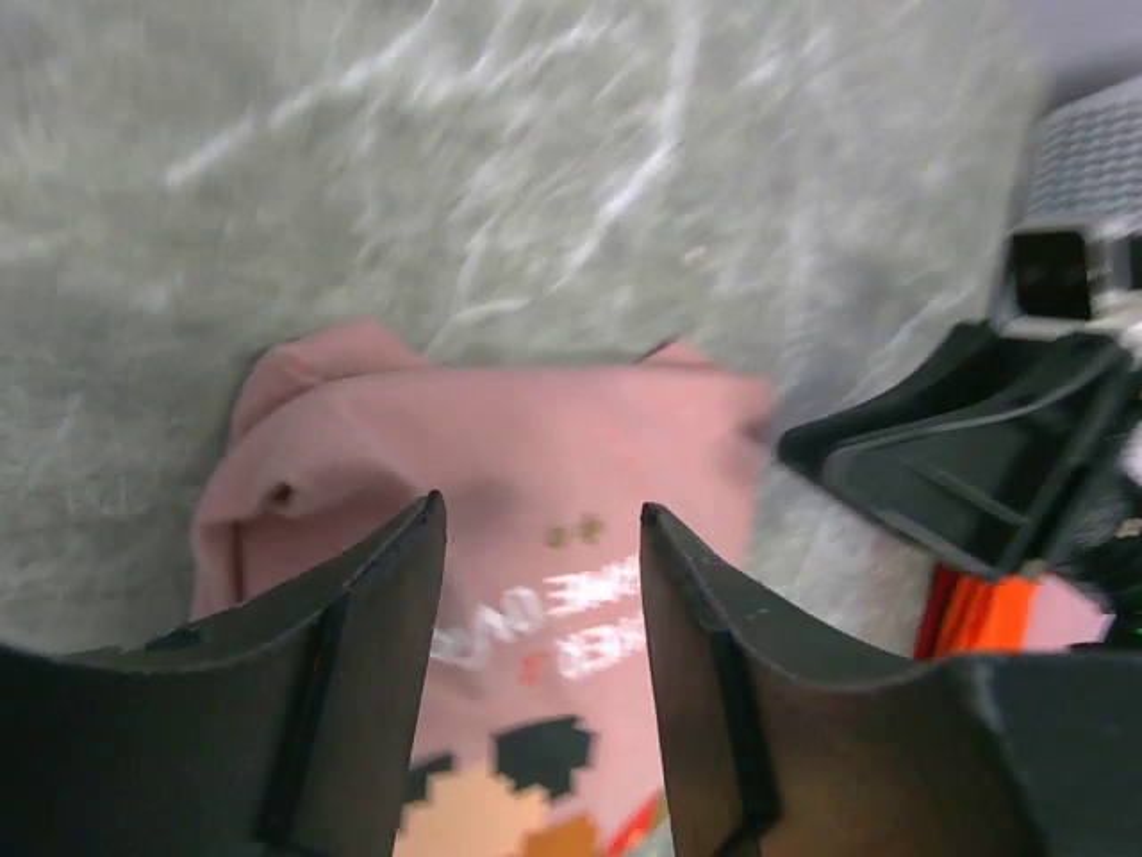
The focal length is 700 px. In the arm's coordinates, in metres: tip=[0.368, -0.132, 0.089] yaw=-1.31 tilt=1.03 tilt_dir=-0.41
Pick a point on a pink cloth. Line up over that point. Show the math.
Pink cloth: at (545, 459)
Where the gripper would land: (420, 482)
Offset right in the image ≈ 0.045 m
Offset up in the image ≈ 0.001 m
Image right, in the arm's axes = (cos(yaw), sin(yaw)) = (cos(-1.31), sin(-1.31)) = (0.258, -0.966)
Image up, in the arm's axes = (-sin(yaw), cos(yaw)) = (0.966, 0.258)
Move = offset right × image right + offset up × image up = 0.045 × (0.258, -0.966) + 0.001 × (0.966, 0.258) = (0.013, -0.043) m
New position = tip + move = (0.368, -0.132) + (0.013, -0.043) = (0.381, -0.175) m
Distance to move = √(0.013² + (-0.043)²) = 0.045 m
Lined up before moving (within 0.02 m)? 0.045 ≥ 0.02, so no
